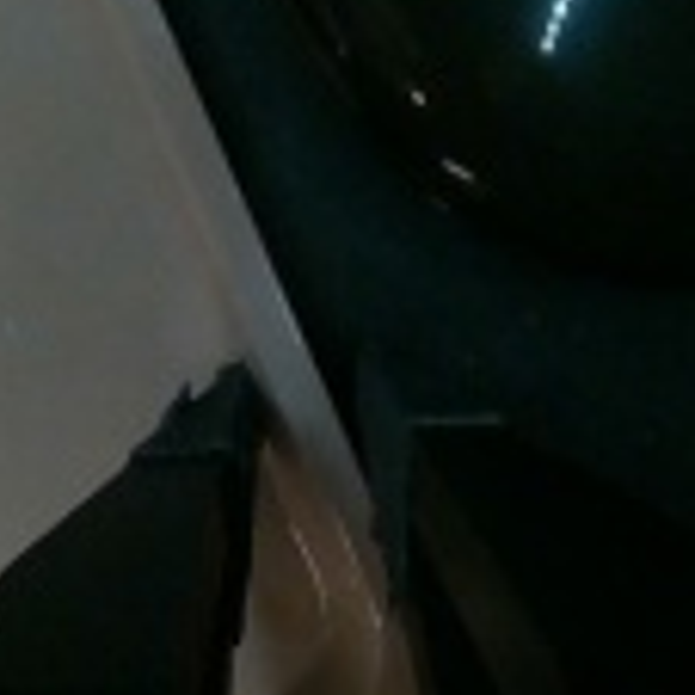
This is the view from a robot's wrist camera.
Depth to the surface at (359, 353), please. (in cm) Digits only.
13.5
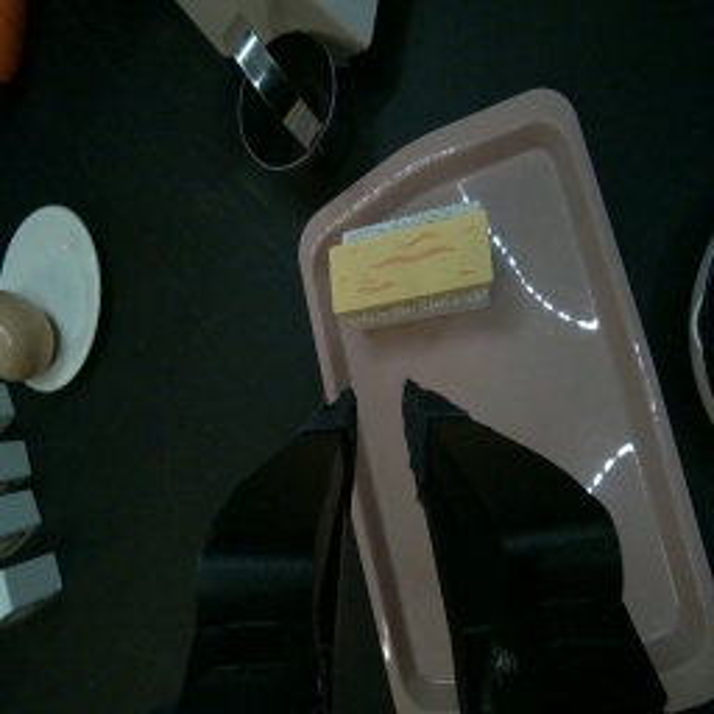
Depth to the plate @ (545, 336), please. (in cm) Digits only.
20.5
